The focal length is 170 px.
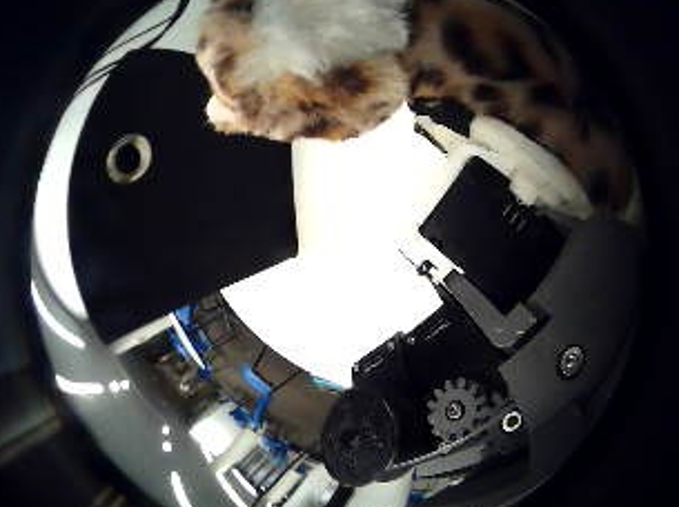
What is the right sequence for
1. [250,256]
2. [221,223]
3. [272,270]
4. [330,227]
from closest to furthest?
[221,223] < [250,256] < [330,227] < [272,270]

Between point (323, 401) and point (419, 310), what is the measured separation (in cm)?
254.3

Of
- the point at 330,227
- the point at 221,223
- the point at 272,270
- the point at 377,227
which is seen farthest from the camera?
the point at 272,270

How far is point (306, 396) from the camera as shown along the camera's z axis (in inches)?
77.23

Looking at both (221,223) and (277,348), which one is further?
(277,348)

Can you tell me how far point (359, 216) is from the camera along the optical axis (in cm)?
21.9

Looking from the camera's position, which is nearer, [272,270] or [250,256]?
[250,256]

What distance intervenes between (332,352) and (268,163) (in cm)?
35.0

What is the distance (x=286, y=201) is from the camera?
234mm

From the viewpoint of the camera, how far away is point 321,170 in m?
0.223

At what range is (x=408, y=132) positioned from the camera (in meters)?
0.163

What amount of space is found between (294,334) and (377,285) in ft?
0.759

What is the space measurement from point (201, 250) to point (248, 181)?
9.4 centimetres

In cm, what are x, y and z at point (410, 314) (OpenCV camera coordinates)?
(10.3, 8.9, 22.3)

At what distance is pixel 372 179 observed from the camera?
0.198 meters

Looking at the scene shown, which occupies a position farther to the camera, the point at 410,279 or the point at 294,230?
the point at 294,230

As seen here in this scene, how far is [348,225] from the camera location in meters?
0.229

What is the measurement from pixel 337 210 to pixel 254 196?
11.0cm

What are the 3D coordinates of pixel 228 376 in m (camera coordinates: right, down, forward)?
(-3.338, 3.738, 3.663)

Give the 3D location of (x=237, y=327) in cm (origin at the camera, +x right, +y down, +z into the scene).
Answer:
(-161.9, 118.8, 225.4)

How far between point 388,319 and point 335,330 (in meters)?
0.105

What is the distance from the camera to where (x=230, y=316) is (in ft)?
7.016

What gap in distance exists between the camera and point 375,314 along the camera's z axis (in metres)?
0.247
